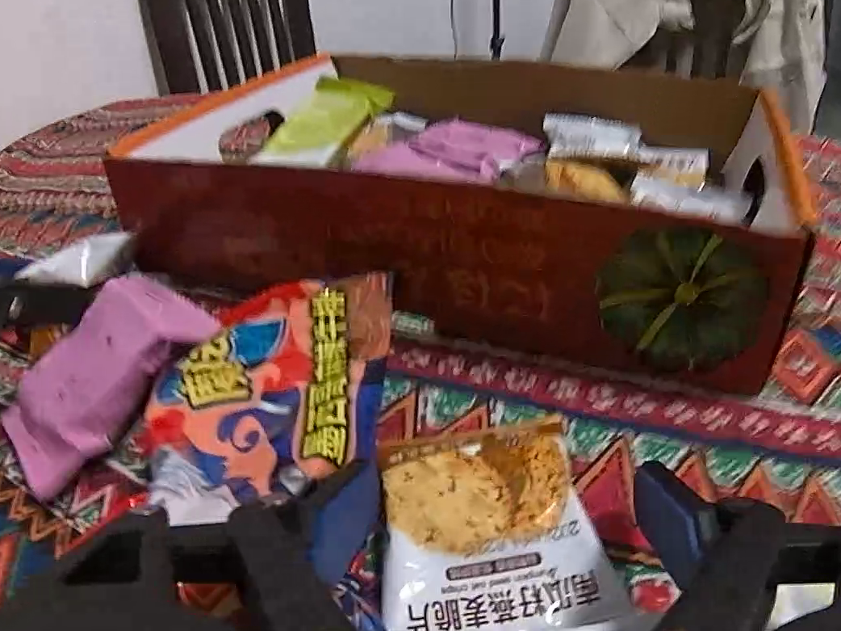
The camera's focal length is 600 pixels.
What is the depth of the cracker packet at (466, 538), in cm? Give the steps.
Actual span: about 5.4 cm
Opposite edges: (387, 550), (589, 520)
Span in the image = sqrt((589 - 387)^2 + (550 - 520)^2) = 204 px
Distance = focal length * actual span / span in the image = 600 * 5.4 / 204 = 15.9 cm
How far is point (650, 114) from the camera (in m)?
0.376
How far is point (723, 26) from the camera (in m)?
0.993
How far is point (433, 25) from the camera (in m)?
1.527
